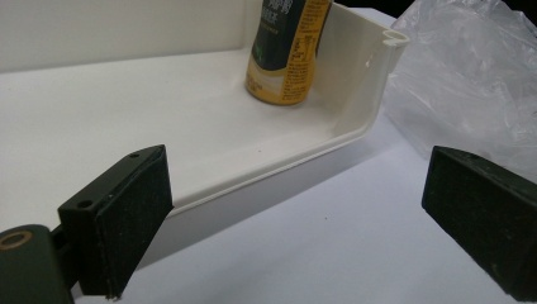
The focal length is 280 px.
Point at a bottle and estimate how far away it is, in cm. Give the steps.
Location: (280, 71)
Edges: (255, 40), (314, 55)
Size in the image = √((314 − 255)² + (55 − 40)²) = 61 px
Physical size ≈ 5.0 cm
Distance = focal length × physical size ÷ size in the image = 280 × 5.0 ÷ 61 = 23.0 cm
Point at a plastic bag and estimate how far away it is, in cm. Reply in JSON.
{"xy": [461, 91], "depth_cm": 23.1}
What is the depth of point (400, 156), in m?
0.222
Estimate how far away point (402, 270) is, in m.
0.150
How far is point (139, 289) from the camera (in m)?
0.124
